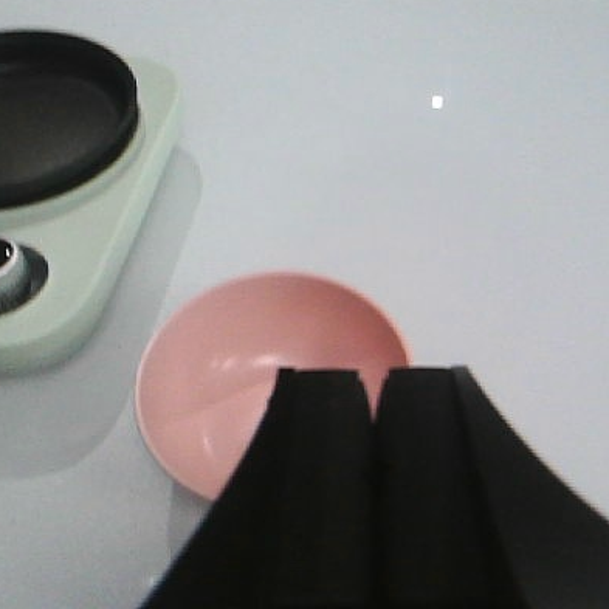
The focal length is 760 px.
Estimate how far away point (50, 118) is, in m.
0.503
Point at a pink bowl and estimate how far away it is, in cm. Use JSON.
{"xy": [214, 357], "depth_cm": 41.7}
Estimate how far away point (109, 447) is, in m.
0.409
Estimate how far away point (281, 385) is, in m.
0.106
